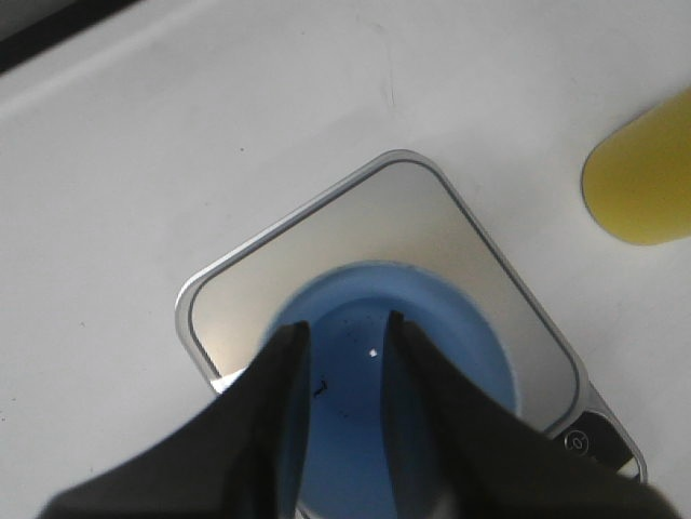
How far away from the viewer does the surface at [531, 315] sit?
about 0.241 metres
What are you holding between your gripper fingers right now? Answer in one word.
Nothing
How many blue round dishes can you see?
There is one blue round dish.
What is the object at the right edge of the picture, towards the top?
A yellow rounded object, partly visible
